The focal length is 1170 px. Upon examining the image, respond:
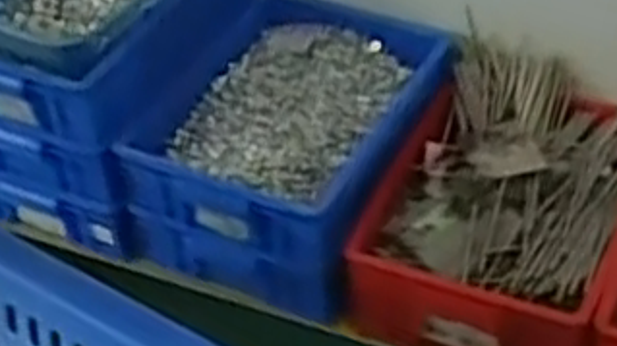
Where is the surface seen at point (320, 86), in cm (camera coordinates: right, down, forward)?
(1.7, -13.0, 175.9)

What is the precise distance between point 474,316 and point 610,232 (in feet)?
0.77

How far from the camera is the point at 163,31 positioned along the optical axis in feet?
5.68

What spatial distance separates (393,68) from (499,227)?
1.253 ft

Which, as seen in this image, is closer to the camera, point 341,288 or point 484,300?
point 484,300

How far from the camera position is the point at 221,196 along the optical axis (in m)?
1.52

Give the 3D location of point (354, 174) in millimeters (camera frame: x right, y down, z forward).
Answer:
(62, 3, 1572)

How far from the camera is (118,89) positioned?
5.457 feet

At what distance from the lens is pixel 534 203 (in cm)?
153.8

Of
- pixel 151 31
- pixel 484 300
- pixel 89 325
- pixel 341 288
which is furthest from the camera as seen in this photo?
pixel 151 31

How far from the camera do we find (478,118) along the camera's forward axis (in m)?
1.76

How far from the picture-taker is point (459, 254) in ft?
4.97

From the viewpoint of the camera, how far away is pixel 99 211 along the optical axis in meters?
1.68

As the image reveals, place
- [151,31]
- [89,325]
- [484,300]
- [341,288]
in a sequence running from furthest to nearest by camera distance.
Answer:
[151,31], [341,288], [484,300], [89,325]

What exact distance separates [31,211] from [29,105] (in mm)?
226

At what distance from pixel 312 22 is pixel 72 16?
0.39 m

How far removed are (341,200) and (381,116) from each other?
8.72 inches

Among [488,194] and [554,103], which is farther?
[554,103]

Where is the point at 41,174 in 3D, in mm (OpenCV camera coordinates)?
(-383, 3, 1679)

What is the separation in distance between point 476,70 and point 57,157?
0.63 metres

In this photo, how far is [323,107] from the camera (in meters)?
1.70

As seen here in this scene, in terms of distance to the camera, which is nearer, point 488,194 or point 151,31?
point 488,194

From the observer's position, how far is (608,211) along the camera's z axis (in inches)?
60.56
